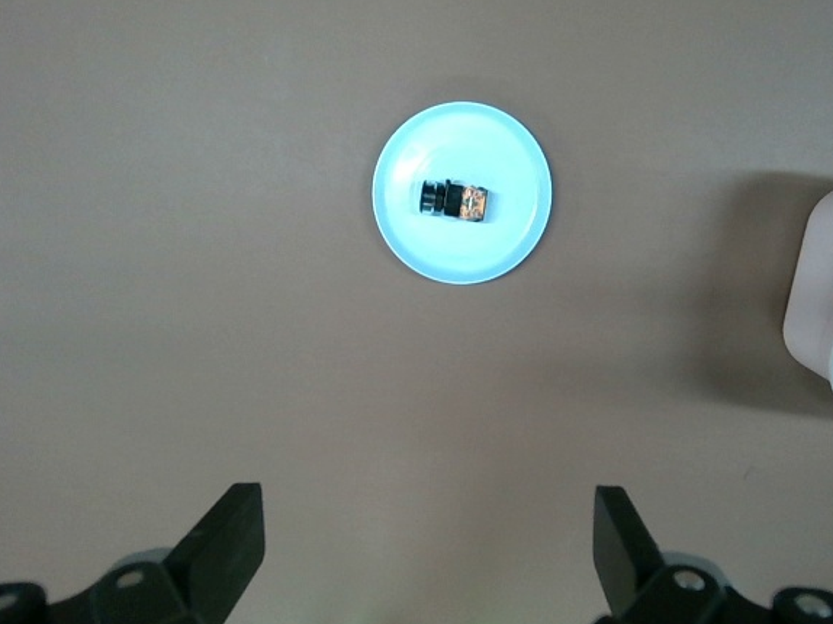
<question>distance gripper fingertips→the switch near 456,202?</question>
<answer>0.441 meters.</answer>
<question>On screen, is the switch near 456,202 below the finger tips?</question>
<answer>No.</answer>
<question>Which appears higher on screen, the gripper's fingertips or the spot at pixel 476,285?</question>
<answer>The spot at pixel 476,285.</answer>
